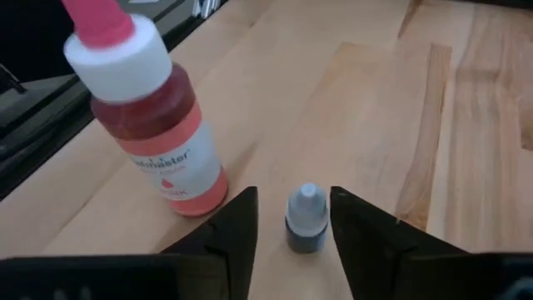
The tiny dark bottle near (x=306, y=218) sideways from the fingers: how far, in metres?
Answer: 0.003 to the right
